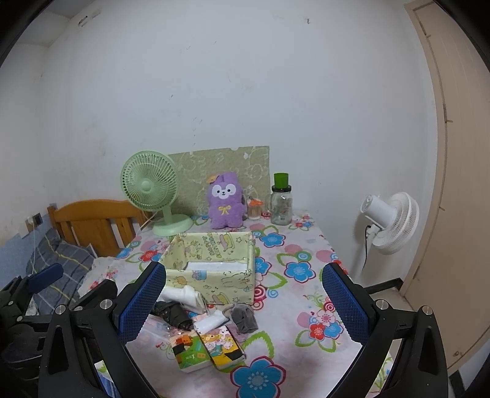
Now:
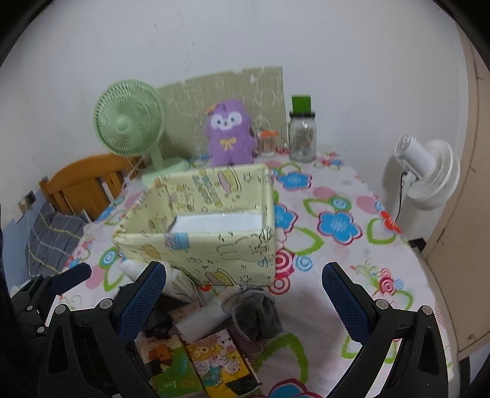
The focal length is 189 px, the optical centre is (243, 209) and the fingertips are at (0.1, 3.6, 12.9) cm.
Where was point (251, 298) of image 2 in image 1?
[239, 306]
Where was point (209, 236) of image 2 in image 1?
[217, 272]
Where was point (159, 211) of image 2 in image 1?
[179, 257]
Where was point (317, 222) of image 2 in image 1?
[284, 268]
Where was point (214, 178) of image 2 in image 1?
[217, 239]
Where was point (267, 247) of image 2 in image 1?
[248, 279]
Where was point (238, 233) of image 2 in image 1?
[234, 271]
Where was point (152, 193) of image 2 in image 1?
[175, 245]
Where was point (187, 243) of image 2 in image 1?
[205, 276]
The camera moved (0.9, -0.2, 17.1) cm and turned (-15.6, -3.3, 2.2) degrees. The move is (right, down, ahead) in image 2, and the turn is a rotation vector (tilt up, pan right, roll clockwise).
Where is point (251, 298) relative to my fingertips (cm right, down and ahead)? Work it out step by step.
Same point in image 1: (239, 306)
Lens distortion: too large to triangulate
Depth ≈ 17.0 cm
Right of the camera ≈ 0.8 cm
Down from the camera ≈ 8.6 cm
Offset = (right, down, depth) - fingertips = (0.8, 8.6, 17.0) - (0.1, 3.6, 12.9) = (0.7, 5.0, 4.1) cm
Between the fingers? no
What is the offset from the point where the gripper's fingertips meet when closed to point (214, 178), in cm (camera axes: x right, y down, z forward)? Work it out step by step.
Same point in image 1: (217, 239)
Lens distortion: small
With the camera's turn undone = (217, 239) rotated by (15.6, 3.3, -2.2) degrees = (228, 188)
Parallax in x = 228 - 214 = 14 px
Pixels from centre = 228 - 243 = -15 px
Depth = (focal length × move right - pixels from centre × move ahead) / parallax = (189 × 0.9 - (-15) × 17.1) / 14 = (170.1 - (-256.5)) / 14 = 426.6 / 14 = 30.5 cm
Right of the camera = (x - centre x) × depth / focal length = (214 - 243) × 30.5 / 189 = -4.7 cm
Down from the camera = (y - centre y) × depth / focal length = (178 - 209) × 30.5 / 189 = -5.0 cm
Offset = (right, down, depth) - fingertips = (-4.7, -5.0, 30.5) - (0.1, 3.6, 12.9) = (-4.8, -8.6, 17.6) cm
Between the fingers? no
